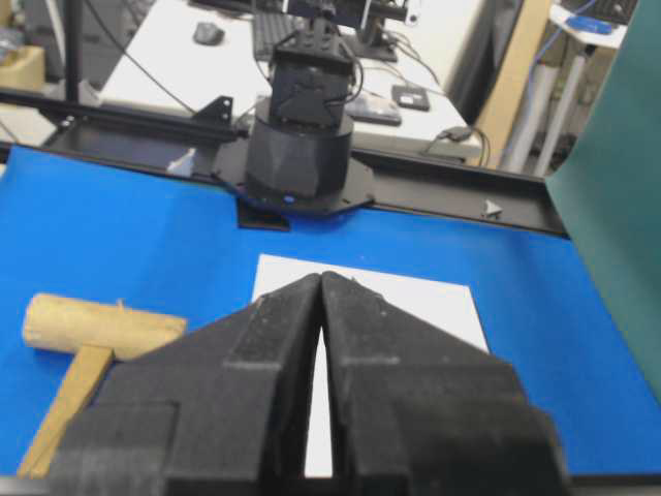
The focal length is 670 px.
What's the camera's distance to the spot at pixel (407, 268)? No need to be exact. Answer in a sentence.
The spot at pixel (407, 268) sits about 641 millimeters away.
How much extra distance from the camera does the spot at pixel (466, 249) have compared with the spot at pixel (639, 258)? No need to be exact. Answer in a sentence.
The spot at pixel (466, 249) is 121 millimeters farther back.
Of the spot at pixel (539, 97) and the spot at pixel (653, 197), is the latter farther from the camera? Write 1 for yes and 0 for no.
0
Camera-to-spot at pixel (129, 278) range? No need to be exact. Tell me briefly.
Close to 544 millimeters.
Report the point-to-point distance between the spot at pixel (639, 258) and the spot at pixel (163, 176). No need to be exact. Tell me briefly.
Estimated: 467 millimeters.
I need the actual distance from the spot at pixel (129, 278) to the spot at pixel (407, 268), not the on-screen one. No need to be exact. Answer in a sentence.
I get 256 millimeters.
